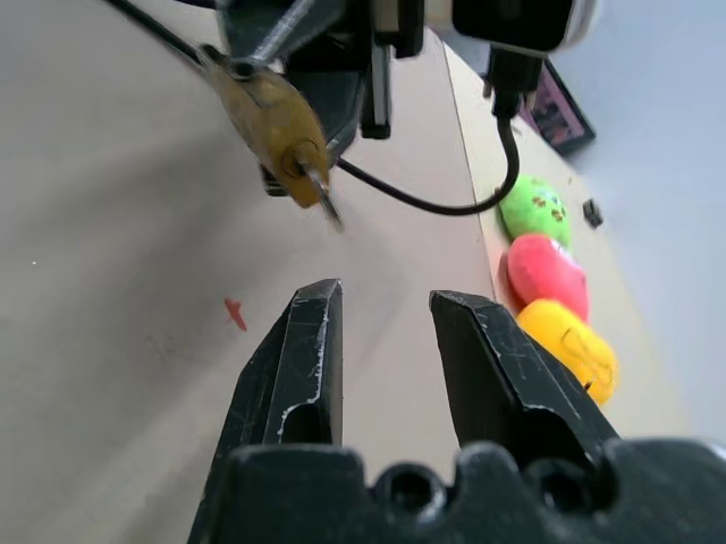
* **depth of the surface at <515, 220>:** 43.1 centimeters
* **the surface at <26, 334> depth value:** 14.0 centimeters
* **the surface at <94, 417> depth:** 14.2 centimeters
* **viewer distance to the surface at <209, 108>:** 24.7 centimeters
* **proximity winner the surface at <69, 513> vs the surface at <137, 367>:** the surface at <69, 513>
